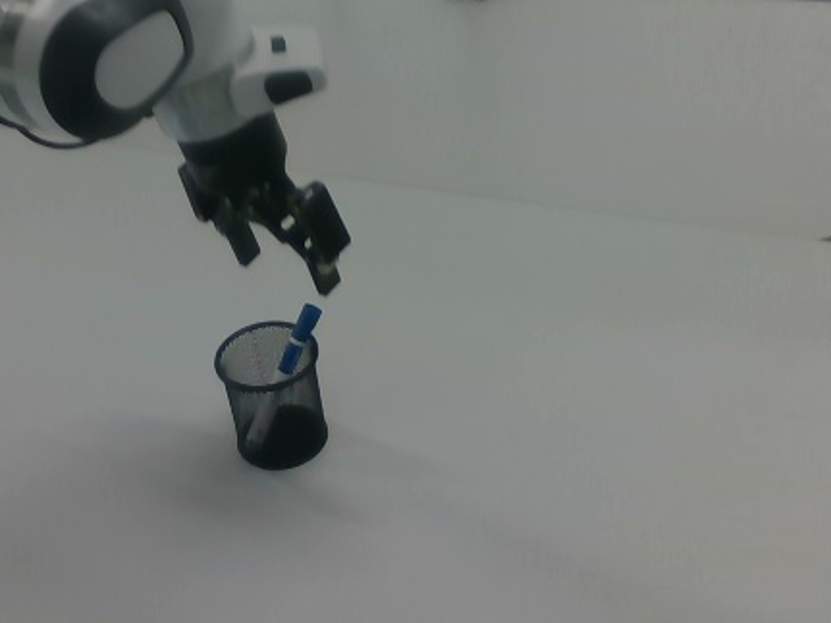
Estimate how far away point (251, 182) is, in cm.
85.0
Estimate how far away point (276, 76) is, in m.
0.801
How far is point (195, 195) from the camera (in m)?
0.941
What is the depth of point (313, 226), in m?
0.852
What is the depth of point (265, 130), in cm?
84.1
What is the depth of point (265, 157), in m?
0.847
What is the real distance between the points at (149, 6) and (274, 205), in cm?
20.6
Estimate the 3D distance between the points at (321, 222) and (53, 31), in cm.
25.6
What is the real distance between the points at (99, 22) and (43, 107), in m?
0.062
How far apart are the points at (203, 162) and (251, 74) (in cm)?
8.2
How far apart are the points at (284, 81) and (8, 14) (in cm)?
19.1
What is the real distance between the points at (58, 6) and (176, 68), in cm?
8.7
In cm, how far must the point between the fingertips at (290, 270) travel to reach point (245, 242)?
4.7
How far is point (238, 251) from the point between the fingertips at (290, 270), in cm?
4.8
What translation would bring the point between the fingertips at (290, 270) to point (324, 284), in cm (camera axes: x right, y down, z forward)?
2.8, 0.9, -4.1
